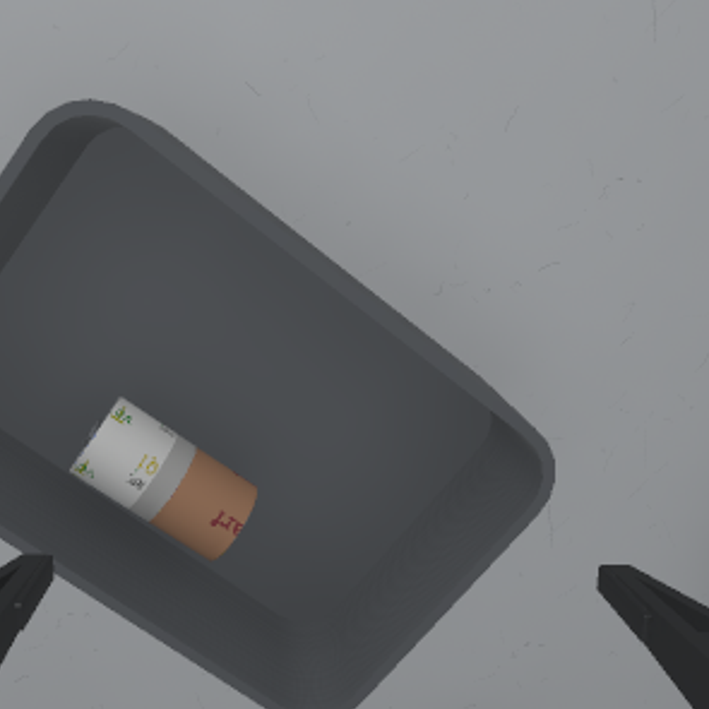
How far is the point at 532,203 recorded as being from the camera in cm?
21.8

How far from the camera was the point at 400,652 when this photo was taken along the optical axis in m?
0.198

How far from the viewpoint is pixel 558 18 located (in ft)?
0.675

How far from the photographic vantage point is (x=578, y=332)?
0.230 m

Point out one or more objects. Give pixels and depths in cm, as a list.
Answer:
- tray (229,373): 21.6 cm
- battery (164,479): 19.6 cm

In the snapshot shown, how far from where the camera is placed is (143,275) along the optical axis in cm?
20.5

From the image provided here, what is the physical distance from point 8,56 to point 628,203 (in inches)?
7.22

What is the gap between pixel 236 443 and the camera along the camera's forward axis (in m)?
0.222

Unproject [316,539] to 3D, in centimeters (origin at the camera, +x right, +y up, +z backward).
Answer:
(-1.3, -6.1, -23.4)

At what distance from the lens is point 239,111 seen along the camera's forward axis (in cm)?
20.0

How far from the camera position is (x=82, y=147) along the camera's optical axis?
0.628 feet

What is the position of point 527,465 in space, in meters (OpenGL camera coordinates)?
(0.046, -0.030, -0.200)
